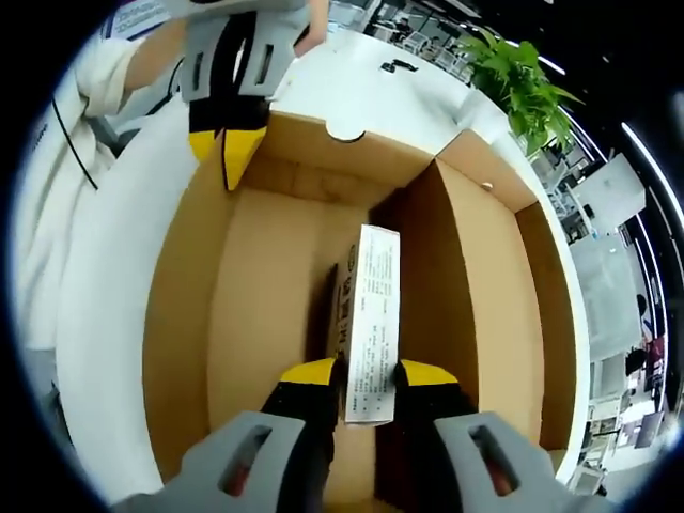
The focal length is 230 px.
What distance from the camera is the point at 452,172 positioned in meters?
0.164

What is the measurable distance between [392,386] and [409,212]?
0.444 ft

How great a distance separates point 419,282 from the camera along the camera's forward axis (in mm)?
158

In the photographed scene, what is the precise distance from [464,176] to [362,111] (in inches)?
9.87

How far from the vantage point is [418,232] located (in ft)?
0.557

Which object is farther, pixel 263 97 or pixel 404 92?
pixel 404 92

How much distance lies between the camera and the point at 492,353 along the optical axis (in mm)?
107

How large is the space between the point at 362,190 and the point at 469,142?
0.337 feet

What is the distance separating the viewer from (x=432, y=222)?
0.515ft

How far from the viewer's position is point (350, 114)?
1.002 ft

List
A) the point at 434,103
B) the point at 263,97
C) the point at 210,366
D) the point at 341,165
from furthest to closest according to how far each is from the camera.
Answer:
1. the point at 434,103
2. the point at 341,165
3. the point at 210,366
4. the point at 263,97

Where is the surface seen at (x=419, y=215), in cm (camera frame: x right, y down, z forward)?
(4.7, -3.6, 17.1)

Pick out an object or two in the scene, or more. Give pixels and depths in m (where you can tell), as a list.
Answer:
- white printed packet [369,310]: 0.117 m
- green plant [513,75]
- box floor [257,310]: 0.152 m

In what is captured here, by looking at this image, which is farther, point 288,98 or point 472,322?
point 288,98

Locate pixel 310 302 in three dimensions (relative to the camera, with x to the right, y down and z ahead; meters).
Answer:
(-0.038, 0.033, 0.170)

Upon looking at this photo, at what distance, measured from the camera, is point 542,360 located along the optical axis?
0.489 ft

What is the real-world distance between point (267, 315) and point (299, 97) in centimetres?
33.0

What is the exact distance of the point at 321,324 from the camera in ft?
0.547
